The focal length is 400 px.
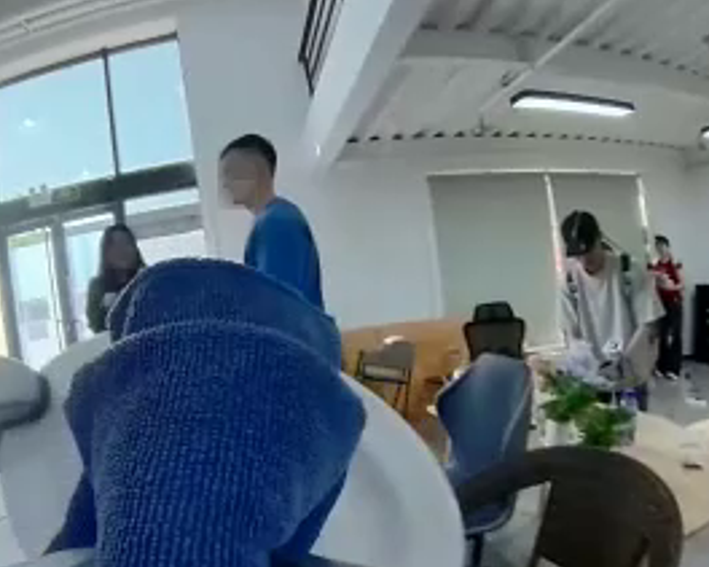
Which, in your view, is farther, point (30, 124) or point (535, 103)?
point (30, 124)

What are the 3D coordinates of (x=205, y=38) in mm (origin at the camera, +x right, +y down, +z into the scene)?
(-1460, -2838, 4139)

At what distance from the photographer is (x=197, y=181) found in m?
4.167

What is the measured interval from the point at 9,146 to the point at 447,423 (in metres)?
5.447

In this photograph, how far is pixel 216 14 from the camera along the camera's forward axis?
13.738 feet

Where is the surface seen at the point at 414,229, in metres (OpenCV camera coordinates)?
(0.649, -0.570, 4.585)

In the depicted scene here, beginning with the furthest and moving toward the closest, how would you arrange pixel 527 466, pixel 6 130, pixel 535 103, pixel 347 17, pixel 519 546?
pixel 6 130
pixel 535 103
pixel 347 17
pixel 519 546
pixel 527 466

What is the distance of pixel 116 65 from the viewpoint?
13.575 ft

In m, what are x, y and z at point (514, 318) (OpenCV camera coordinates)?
(1.384, 0.271, 3.669)

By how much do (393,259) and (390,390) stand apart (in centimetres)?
136.0

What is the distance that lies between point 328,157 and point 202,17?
2335mm

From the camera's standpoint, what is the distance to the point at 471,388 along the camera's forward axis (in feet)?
4.285

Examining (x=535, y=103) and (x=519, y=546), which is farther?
(x=535, y=103)

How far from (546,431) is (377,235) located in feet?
10.776

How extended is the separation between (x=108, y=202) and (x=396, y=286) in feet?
10.851

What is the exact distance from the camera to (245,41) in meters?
4.246

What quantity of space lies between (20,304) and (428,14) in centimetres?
480.9

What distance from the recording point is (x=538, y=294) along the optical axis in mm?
5002

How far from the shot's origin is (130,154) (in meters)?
4.096

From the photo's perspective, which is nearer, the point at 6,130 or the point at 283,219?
the point at 283,219

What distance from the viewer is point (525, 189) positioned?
5.082 m

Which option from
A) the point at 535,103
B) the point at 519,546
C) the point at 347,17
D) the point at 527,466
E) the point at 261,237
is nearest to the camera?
the point at 527,466

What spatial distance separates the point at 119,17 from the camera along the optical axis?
3876 millimetres
